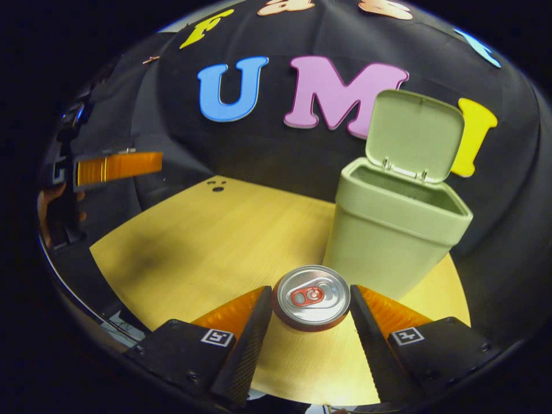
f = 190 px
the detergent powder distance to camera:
no detergent powder in this image
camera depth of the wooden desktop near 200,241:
507 mm
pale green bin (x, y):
395,230
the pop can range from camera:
111 mm
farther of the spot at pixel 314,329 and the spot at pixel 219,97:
the spot at pixel 219,97
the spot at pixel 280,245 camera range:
504 mm
